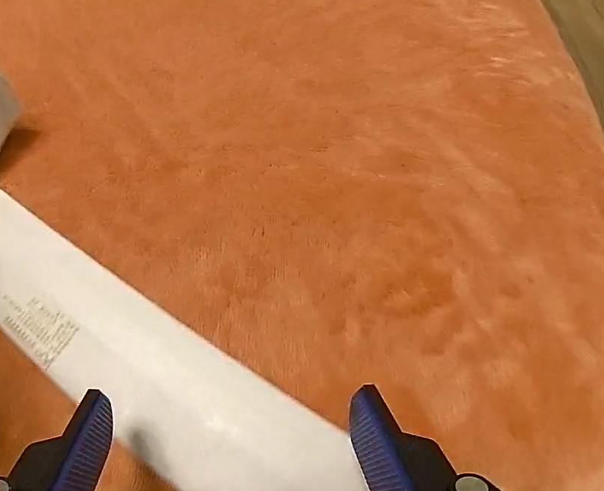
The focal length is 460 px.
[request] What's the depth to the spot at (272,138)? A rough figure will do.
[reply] About 19 centimetres
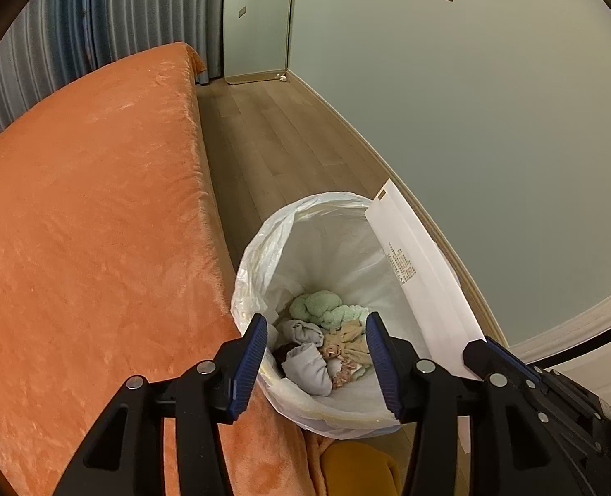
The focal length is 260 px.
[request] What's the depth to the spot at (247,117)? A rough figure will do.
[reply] About 131 centimetres
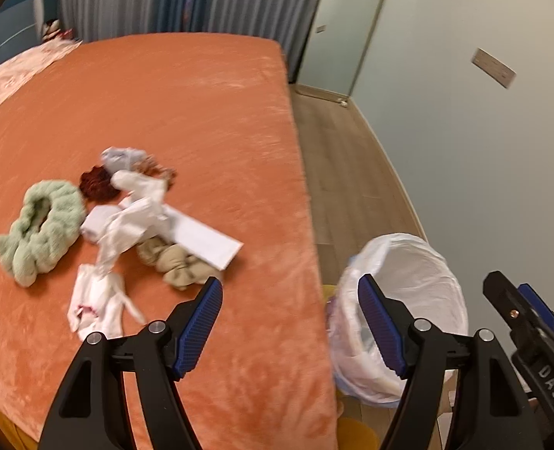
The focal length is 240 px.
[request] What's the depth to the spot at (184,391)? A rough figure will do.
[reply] About 21 centimetres
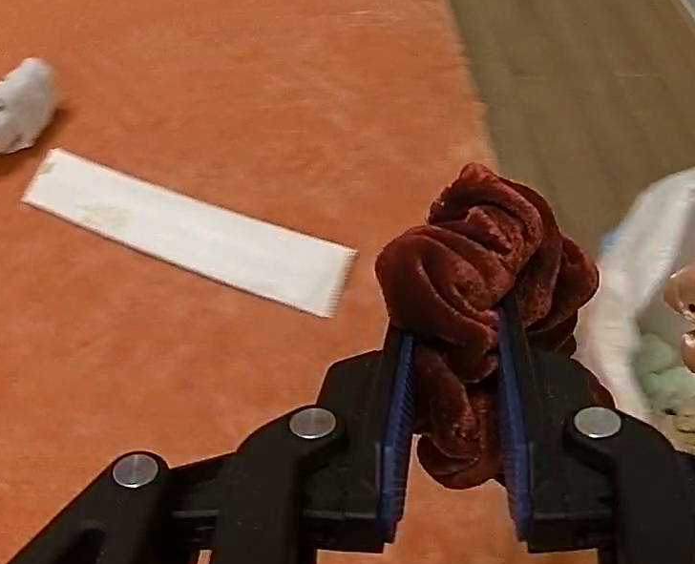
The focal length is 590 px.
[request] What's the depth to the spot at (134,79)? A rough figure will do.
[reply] About 40 centimetres
